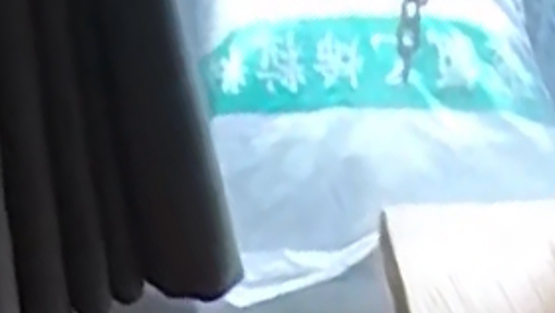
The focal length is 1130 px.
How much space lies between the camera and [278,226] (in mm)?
1092

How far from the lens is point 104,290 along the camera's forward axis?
692mm

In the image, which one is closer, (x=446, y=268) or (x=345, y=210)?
(x=446, y=268)

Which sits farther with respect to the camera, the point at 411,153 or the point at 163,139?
the point at 411,153

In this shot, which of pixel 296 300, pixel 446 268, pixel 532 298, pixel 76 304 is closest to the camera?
pixel 532 298

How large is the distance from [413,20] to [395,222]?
0.492m

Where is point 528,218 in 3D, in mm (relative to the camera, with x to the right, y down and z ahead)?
(142, 35, 631)

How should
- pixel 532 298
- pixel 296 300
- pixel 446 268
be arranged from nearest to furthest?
pixel 532 298, pixel 446 268, pixel 296 300

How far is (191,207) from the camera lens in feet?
2.142

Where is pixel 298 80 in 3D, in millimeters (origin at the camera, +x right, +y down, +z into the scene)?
(22, -80, 1185)

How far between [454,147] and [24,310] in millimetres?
592

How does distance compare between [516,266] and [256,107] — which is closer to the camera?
[516,266]

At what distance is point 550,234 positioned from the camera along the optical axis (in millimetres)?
631

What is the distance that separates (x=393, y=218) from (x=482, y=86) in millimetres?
586

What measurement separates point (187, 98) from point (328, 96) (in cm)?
55.2

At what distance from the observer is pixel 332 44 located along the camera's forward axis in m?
1.185

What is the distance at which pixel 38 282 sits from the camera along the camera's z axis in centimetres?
67.4

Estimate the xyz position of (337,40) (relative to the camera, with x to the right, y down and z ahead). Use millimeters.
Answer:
(63, -122, 1187)

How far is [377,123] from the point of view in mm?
1135

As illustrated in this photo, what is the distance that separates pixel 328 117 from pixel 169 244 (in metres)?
0.483

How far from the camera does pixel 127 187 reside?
26.38 inches

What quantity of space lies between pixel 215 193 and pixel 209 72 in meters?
0.520

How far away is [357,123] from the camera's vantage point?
1129mm
